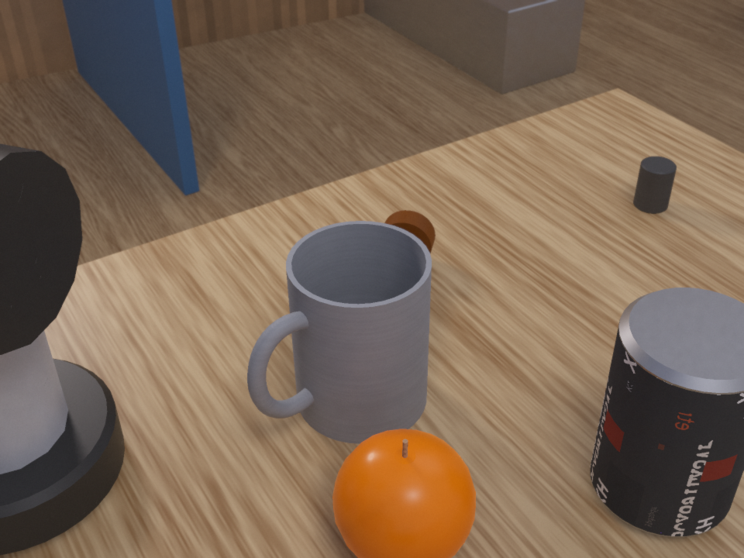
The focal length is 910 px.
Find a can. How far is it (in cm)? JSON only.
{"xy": [673, 413], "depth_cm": 41.2}
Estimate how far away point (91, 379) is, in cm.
51.2
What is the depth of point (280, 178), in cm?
216.5
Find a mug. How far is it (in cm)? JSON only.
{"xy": [353, 344], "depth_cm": 47.2}
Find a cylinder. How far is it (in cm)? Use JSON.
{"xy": [654, 184], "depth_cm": 68.6}
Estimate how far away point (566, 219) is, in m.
0.697
